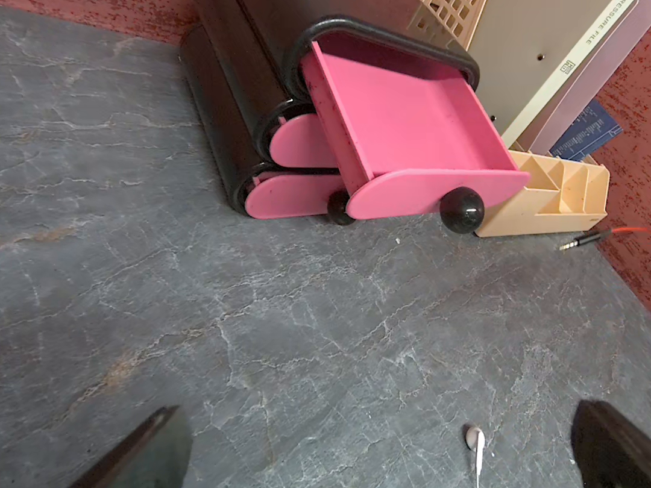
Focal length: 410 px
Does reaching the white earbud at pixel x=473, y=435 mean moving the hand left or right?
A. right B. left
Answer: A
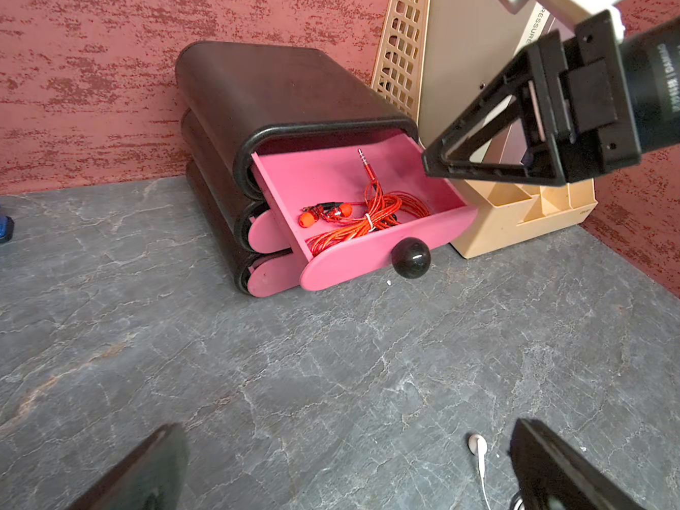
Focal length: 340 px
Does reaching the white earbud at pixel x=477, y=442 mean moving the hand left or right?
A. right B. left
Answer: A
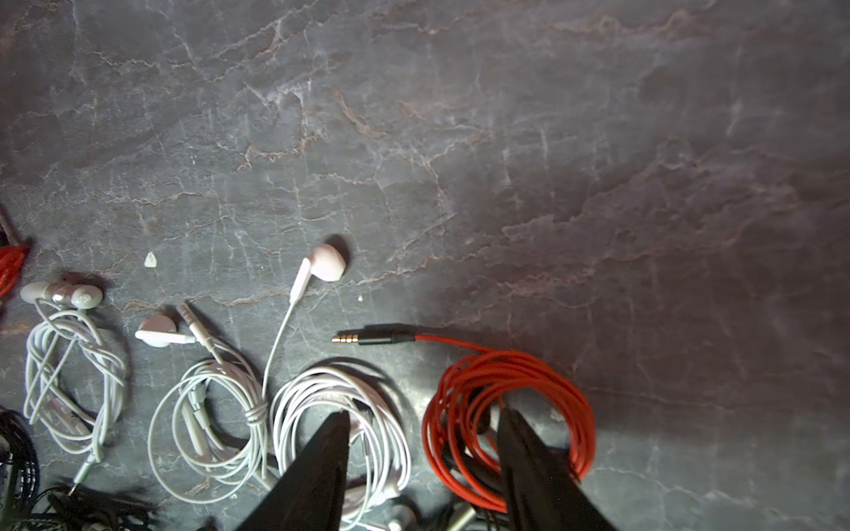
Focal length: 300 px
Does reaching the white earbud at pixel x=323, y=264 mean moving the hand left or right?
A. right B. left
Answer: B
